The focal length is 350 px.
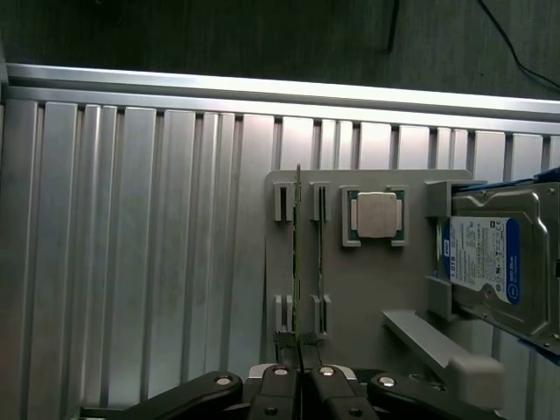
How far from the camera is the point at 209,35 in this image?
1.185 meters

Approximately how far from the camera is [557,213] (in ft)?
0.637

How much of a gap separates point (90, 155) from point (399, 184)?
310 mm

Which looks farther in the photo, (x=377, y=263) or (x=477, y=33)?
(x=477, y=33)

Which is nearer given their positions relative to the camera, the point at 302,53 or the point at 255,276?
the point at 255,276

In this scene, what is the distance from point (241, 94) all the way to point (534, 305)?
29.8cm

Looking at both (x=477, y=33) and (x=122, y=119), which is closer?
(x=122, y=119)

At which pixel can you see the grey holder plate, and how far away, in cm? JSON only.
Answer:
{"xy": [368, 288], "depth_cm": 33.9}

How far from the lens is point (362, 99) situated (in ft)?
1.144

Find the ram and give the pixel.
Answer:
(297, 255)

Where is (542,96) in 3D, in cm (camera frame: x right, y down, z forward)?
(95.5, -42.7, 123.8)

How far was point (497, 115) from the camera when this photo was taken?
0.355 metres

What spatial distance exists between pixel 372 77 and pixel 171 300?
112.0cm

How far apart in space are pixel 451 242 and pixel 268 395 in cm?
26.4

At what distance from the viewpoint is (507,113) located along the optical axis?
1.158ft

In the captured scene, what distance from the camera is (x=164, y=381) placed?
13.57 inches

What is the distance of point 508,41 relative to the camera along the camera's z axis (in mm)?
1236

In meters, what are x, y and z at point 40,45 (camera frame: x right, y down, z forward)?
(-0.818, -0.577, 1.168)

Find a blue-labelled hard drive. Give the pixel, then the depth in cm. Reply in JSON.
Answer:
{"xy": [490, 258], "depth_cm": 25.1}

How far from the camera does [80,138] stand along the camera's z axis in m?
0.345

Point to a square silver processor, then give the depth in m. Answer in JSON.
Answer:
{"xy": [378, 215], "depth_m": 0.325}
